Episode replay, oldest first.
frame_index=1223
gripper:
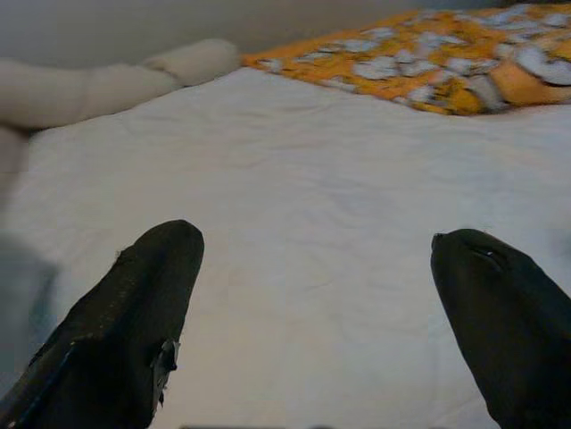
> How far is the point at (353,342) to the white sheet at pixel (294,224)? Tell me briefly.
Approximately 19.3 cm.
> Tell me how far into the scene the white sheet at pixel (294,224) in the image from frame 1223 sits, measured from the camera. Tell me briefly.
Looks like 48.6 cm.
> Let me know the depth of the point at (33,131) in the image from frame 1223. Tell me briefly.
About 99.9 cm.
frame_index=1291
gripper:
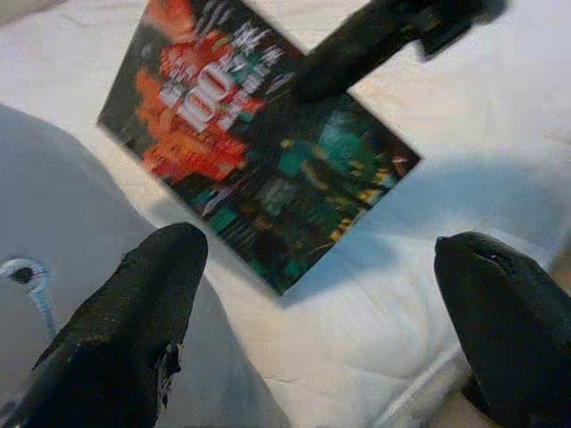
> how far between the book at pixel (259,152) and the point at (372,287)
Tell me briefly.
Straight line: 15.2 cm.
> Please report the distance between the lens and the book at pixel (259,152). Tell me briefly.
About 25.1 cm from the camera.
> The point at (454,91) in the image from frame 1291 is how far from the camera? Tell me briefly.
Around 42.9 cm.
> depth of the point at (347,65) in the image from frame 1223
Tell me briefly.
Somewhere near 100.7 cm.
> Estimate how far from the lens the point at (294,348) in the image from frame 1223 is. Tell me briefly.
Depth: 33.2 cm.
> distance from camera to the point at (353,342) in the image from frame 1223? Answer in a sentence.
The camera is 33.1 cm from the point at (353,342) in the image from frame 1223.
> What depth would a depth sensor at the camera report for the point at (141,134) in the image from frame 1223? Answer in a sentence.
The point at (141,134) in the image from frame 1223 sits about 86.5 cm away.
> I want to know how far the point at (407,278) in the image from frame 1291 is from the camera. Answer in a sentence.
It's about 31.7 cm away.
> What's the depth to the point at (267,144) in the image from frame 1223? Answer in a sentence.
That's 70.8 cm.
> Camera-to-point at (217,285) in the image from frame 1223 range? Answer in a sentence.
That's 41.2 cm.
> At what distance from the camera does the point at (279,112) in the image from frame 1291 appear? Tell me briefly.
23.7 cm.
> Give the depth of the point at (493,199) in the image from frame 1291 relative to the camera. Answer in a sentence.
It's 35.7 cm away.
